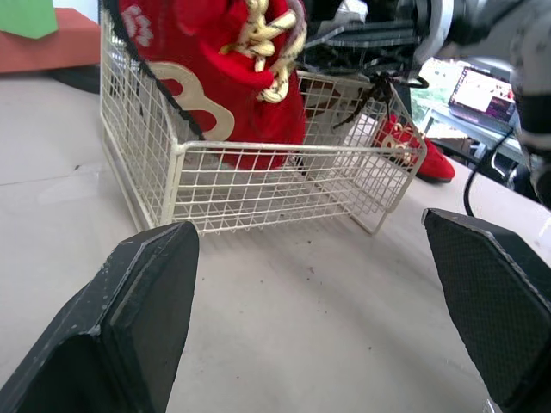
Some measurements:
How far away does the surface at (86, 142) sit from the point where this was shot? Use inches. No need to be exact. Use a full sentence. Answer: The depth of the surface at (86, 142) is 14in.
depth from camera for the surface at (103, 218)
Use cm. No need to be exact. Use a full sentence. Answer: In this image, the depth of the surface at (103, 218) is roughly 26cm.
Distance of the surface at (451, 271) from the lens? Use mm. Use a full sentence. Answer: The distance from the camera to the surface at (451, 271) is 86mm.
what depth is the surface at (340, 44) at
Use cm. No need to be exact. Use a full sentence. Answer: In this image, the depth of the surface at (340, 44) is roughly 17cm.
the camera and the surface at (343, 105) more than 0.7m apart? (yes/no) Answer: no
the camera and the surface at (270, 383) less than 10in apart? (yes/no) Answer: yes
